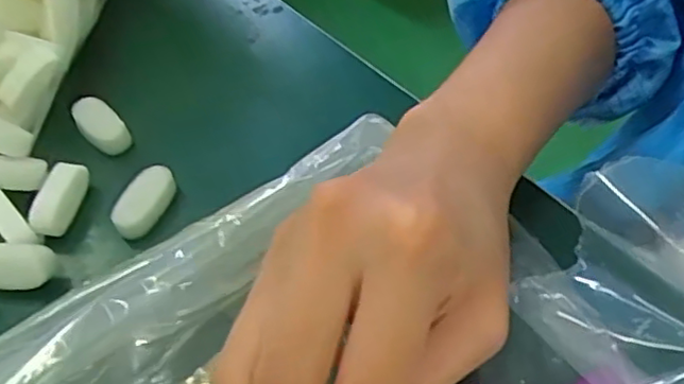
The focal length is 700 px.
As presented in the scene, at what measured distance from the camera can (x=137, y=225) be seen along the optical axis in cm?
29.3

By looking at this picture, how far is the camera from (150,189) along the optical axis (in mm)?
299

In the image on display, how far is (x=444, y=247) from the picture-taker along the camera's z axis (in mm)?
179

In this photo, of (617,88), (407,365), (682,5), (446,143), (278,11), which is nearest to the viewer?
(407,365)

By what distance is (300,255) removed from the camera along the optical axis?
0.616ft

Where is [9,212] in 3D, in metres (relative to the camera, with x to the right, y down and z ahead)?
(-0.138, 0.009, 0.289)

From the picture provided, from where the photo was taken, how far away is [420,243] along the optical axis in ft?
0.577

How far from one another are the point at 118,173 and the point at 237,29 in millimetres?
127

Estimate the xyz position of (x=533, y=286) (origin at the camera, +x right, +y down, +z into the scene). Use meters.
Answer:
(0.066, 0.033, 0.241)

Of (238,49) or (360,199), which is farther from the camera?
(238,49)

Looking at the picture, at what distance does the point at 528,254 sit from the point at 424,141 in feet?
0.223

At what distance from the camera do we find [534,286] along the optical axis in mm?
240

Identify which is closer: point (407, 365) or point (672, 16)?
point (407, 365)

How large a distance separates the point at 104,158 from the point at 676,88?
26.5 centimetres

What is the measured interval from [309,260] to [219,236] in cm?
6.7

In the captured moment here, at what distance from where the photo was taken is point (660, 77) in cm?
32.0

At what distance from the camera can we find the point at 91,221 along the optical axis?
306 mm

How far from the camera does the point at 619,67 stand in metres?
0.316

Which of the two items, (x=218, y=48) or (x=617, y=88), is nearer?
(x=617, y=88)

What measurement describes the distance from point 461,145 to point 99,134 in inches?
7.04

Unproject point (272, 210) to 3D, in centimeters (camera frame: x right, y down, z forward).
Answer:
(-2.5, 0.7, 25.1)

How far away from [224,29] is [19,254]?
189mm

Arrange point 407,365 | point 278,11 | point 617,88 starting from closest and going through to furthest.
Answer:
point 407,365
point 617,88
point 278,11
